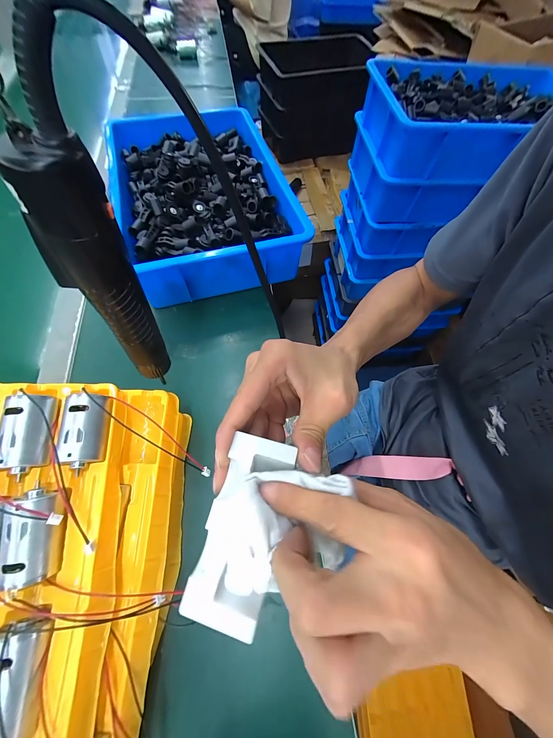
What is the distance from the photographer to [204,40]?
92.5 centimetres

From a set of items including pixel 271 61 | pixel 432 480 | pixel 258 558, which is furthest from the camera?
pixel 271 61

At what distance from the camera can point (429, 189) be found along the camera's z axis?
50.4 cm

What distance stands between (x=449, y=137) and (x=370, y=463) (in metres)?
0.536

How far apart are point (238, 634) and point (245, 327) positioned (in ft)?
1.138

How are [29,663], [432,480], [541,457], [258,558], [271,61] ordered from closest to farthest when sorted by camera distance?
[258,558] < [29,663] < [541,457] < [432,480] < [271,61]

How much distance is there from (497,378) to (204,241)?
1.302ft

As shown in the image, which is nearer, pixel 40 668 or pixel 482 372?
pixel 40 668

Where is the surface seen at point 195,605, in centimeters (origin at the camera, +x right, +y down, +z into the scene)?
(-4.1, 11.8, 13.3)

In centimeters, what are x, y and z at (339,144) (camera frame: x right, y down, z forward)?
(25.4, -90.7, 107.0)

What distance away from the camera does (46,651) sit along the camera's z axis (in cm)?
18.4

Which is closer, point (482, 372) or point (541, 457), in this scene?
point (541, 457)

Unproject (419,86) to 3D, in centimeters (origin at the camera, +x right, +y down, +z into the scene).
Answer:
(28.8, -57.0, 53.5)

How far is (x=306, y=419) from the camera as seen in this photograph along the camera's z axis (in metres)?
0.170

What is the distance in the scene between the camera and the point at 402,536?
4.51 inches

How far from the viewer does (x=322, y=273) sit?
112.9 centimetres

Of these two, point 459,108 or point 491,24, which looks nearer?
point 459,108

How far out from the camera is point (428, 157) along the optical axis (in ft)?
1.488

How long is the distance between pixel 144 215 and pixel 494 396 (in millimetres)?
516

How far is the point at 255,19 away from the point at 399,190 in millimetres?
1524

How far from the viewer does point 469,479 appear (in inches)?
12.84

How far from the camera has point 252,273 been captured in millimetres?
410

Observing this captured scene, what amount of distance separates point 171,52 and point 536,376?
1.318 metres
